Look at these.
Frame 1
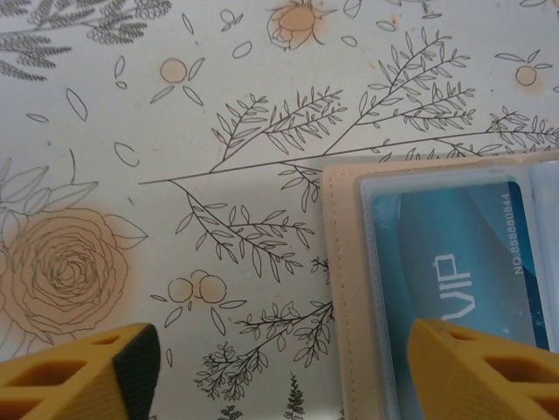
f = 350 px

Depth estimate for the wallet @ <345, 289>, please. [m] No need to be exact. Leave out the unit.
0.12
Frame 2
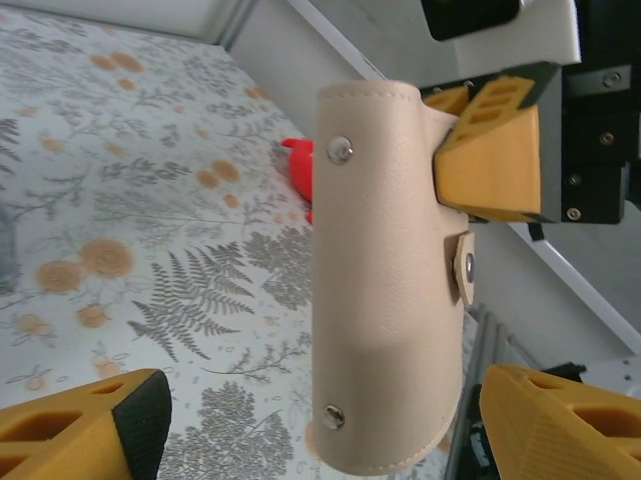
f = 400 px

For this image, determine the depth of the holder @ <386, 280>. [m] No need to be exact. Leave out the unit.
0.10
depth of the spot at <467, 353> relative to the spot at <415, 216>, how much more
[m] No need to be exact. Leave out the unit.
0.50
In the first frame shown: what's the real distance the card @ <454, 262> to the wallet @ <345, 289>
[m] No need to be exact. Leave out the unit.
0.04
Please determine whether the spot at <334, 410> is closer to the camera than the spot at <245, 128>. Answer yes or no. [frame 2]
Yes
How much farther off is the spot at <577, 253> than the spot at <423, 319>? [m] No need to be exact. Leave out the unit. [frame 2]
0.57
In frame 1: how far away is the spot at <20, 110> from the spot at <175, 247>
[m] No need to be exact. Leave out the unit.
0.07
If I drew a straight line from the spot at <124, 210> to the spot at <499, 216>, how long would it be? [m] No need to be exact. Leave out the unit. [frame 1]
0.13
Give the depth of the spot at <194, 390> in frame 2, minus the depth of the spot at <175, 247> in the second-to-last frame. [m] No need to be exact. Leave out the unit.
0.19
